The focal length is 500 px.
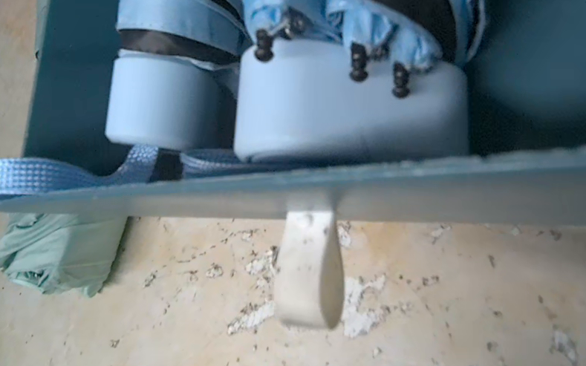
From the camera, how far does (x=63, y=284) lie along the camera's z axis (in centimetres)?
25.2

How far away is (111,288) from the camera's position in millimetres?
286

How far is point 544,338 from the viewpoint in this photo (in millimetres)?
154

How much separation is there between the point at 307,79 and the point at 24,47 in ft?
1.44

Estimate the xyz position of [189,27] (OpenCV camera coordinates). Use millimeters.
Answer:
(-29, -42, 139)

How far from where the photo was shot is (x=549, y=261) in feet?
0.52

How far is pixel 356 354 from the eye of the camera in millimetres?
190

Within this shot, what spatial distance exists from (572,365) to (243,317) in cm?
12.8

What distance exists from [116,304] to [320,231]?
194mm

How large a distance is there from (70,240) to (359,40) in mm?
197

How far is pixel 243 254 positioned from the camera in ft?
0.77

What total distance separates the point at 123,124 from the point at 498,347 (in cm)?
13.2

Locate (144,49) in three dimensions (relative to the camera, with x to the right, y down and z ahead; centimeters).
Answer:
(-4.2, -3.7, 14.2)

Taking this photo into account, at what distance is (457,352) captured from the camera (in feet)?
0.55

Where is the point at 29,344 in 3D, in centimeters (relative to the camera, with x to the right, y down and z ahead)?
(-15.7, 8.8, 31.7)

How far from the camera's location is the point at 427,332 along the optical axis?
0.576 feet

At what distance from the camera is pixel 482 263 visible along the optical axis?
169 mm
